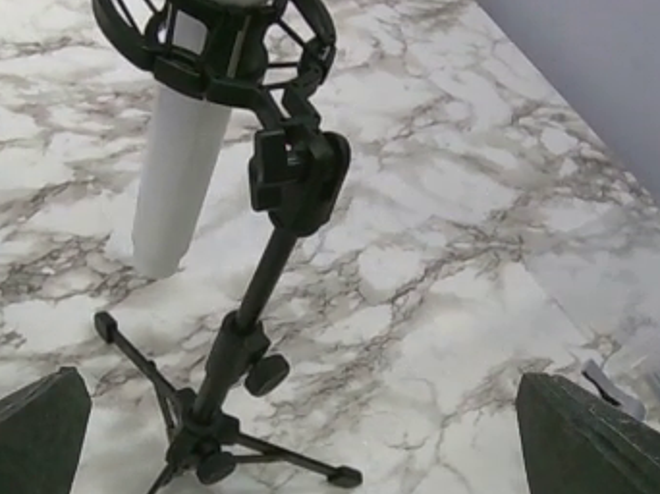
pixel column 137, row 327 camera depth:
0.501 meters
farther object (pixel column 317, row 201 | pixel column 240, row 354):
pixel column 240, row 354
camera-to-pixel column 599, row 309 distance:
0.681 meters
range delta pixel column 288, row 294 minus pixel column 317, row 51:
0.266 meters
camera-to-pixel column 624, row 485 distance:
0.095 meters
